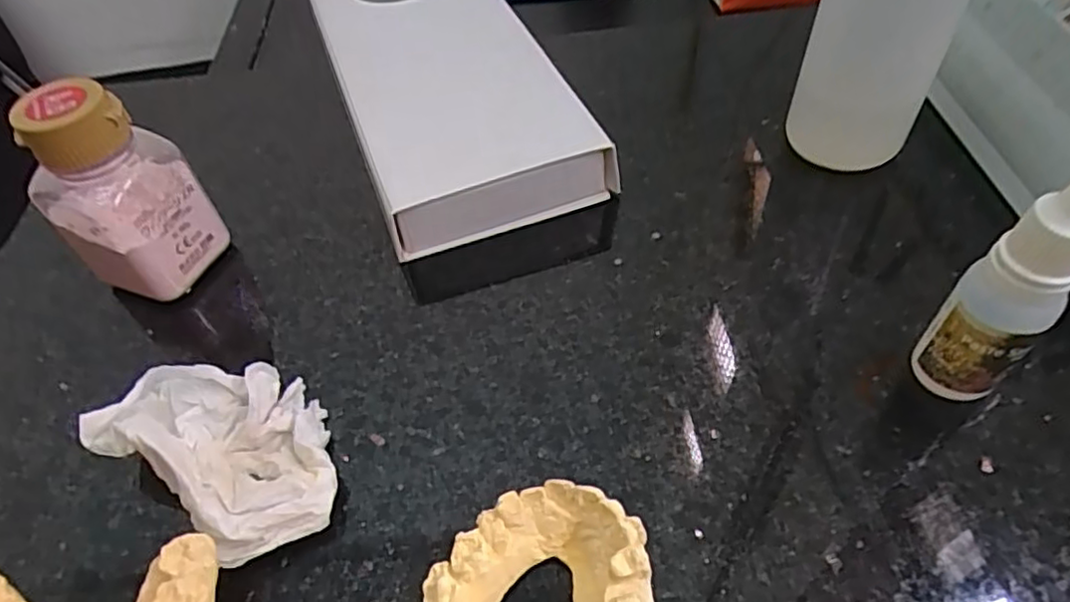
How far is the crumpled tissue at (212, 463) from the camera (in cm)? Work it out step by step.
Edge pixels: (78, 440), (329, 440)
Actual span: about 7.7 cm
Span in the image = 329 - 78 = 251 px
Focal length: about 650 px
Depth = focal length * actual span / span in the image = 650 * 7.7 / 251 = 19.9 cm
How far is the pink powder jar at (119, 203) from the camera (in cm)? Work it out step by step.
Edge pixels: (26, 92), (197, 281)
Actual span: about 9.3 cm
Span in the image = sqrt((197 - 26)^2 + (281 - 92)^2) = 255 px
Depth = focal length * actual span / span in the image = 650 * 9.3 / 255 = 23.7 cm
